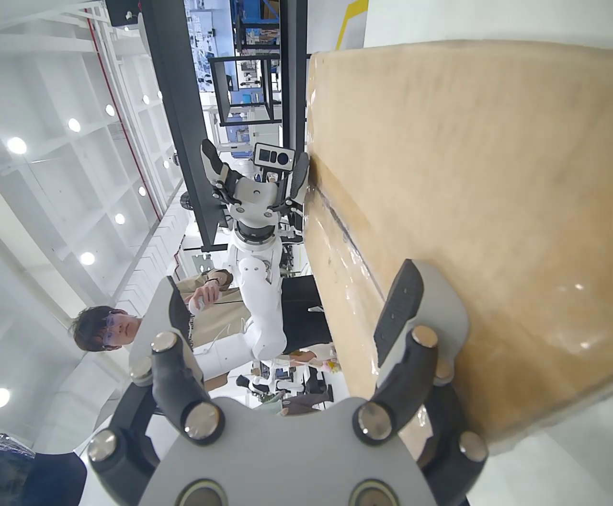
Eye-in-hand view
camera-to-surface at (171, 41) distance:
56 cm
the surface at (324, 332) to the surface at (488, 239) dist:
99 cm
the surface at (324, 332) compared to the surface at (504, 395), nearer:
The surface at (504, 395)
